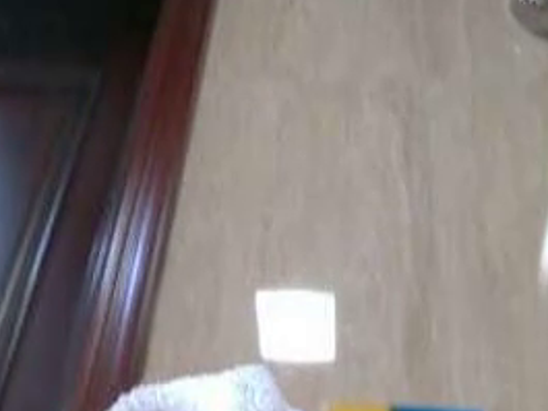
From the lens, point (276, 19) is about 877 mm away.
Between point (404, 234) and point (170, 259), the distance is 226 mm.
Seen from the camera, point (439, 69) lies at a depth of 797 mm.
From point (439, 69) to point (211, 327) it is 365 mm.
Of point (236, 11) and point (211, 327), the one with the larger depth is point (236, 11).
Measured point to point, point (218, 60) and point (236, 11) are 81 mm apart.
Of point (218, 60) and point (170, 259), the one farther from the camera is point (218, 60).
